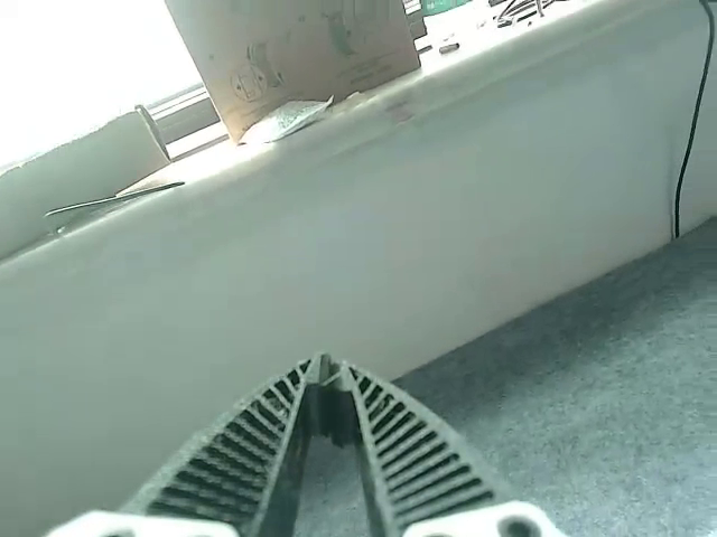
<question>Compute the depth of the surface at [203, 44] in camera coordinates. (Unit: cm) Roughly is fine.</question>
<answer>35 centimetres</answer>
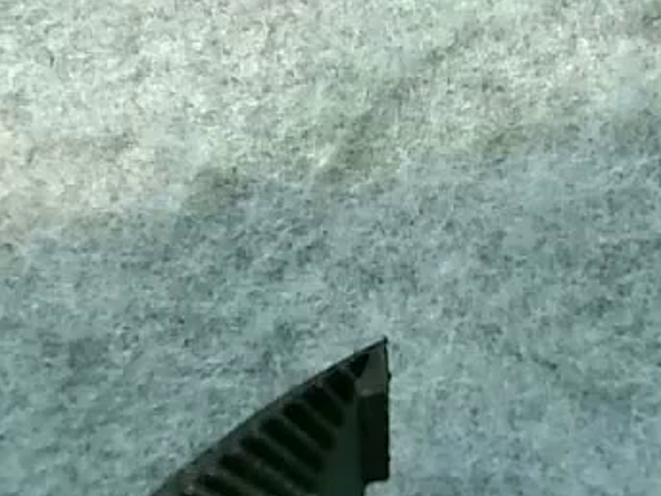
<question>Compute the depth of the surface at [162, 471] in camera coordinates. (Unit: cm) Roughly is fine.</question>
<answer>14 centimetres</answer>
